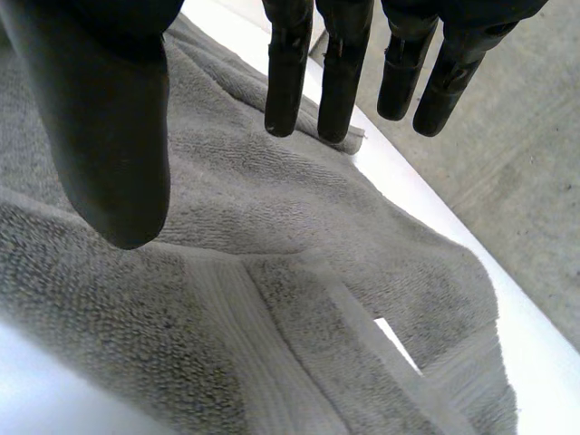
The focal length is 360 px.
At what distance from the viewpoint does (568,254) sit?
530mm

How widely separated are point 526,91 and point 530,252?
267 millimetres

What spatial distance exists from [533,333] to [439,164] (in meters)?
0.339

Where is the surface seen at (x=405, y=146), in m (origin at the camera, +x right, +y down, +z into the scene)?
(0.246, -0.141, 0.740)

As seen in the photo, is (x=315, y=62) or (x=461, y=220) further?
(x=315, y=62)

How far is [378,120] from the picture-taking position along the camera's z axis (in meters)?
0.792

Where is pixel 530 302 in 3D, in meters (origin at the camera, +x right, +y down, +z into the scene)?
(0.378, 0.136, 0.549)

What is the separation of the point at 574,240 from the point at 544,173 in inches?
4.38

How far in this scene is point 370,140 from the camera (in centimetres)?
67.3

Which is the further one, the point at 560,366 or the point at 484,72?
the point at 484,72

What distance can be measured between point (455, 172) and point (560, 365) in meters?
0.350

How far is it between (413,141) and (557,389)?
48.6cm

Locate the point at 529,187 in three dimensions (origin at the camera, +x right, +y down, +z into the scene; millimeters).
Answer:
(394, -44, 574)

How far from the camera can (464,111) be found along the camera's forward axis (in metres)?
0.659

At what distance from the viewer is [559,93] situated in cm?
55.7

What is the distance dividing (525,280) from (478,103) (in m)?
0.318

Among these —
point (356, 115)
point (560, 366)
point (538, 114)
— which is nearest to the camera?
point (560, 366)

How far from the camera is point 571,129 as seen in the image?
542 millimetres

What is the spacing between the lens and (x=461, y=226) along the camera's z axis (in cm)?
62.4

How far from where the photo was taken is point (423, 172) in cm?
70.6

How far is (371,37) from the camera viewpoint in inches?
32.56

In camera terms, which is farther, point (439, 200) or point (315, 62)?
point (315, 62)

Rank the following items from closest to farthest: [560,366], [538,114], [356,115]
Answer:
[560,366]
[538,114]
[356,115]
